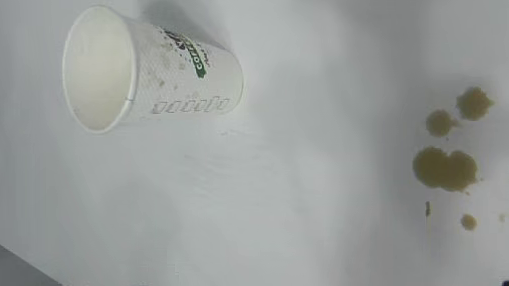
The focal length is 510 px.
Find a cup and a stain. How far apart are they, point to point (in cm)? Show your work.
Cup: at (120, 81), depth ~ 32.8 cm
Stain: at (451, 172), depth ~ 32.7 cm
Gap in the image plane ~ 21.8 cm
Depth gap = 32.8 - 32.7 = 0.1 cm
Distance = sqrt(gap in the image plane**2 + depth gap**2) = sqrt(21.8**2 + 0.1**2) = 21.8 cm
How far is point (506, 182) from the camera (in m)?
0.31
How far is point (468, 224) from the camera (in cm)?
32.4
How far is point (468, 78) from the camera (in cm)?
31.4
